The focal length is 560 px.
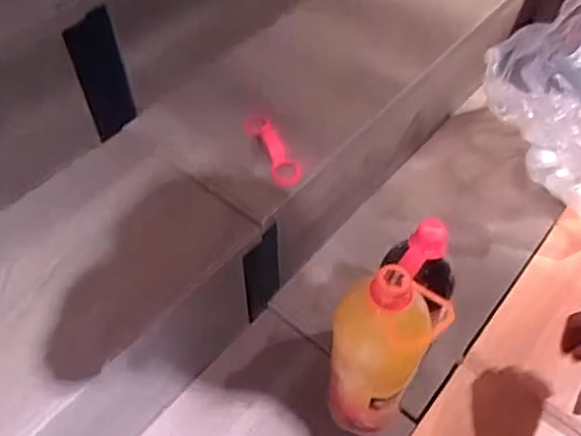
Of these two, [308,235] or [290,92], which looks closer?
[308,235]

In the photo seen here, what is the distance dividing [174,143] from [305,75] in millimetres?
470

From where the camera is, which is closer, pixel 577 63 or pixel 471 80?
pixel 577 63

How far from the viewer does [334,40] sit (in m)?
1.125

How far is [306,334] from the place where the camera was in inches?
31.96

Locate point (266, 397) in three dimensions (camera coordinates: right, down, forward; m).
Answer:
(-0.032, 0.245, 0.762)

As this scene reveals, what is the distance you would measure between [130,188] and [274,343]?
0.974 ft

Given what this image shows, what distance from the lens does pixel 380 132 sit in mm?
836

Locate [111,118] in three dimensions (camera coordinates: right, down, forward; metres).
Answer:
(-0.247, -0.138, 0.773)

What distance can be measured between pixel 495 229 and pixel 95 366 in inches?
26.39

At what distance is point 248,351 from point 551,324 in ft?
1.486

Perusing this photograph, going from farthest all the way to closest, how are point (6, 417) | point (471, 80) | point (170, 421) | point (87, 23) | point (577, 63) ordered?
point (471, 80)
point (577, 63)
point (170, 421)
point (87, 23)
point (6, 417)

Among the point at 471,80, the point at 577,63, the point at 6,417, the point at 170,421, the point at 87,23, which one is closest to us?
the point at 6,417

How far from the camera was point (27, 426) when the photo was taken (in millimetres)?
542

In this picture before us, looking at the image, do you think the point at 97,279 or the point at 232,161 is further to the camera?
the point at 232,161

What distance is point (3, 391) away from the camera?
0.561m

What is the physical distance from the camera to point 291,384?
30.46 inches

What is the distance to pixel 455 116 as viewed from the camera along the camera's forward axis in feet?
3.604

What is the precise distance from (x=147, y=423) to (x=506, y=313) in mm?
536

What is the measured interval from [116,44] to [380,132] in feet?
1.272

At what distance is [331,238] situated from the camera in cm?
90.2

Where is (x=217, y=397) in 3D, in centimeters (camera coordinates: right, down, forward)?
(-9.8, 24.2, 75.5)

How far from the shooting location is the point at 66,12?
2.070 feet
